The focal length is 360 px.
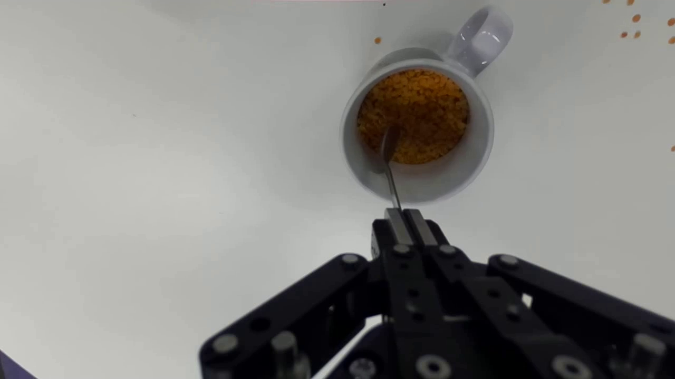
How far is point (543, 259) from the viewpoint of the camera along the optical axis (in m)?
0.344

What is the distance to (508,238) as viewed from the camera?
13.41 inches

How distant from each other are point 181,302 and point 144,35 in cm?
31.6

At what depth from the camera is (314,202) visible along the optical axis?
1.183 feet

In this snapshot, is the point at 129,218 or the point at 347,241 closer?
the point at 347,241

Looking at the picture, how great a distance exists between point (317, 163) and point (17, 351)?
0.632m

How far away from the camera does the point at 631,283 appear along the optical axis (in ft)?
1.114

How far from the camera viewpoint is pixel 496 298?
9.5 centimetres

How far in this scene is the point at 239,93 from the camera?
1.063 feet

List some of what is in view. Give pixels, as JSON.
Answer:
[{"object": "orange granules", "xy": [422, 106]}, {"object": "metal spoon", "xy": [389, 146]}]

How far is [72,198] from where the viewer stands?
41.8 cm

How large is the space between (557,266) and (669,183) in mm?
111

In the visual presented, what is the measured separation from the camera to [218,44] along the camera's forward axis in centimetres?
30.9

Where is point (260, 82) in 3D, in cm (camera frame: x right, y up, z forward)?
(-6.2, 9.4, 31.6)

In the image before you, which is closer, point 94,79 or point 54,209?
point 94,79

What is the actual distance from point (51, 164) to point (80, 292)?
0.195 meters

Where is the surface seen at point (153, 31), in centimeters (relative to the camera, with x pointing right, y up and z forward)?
(-15.5, 13.7, 31.4)
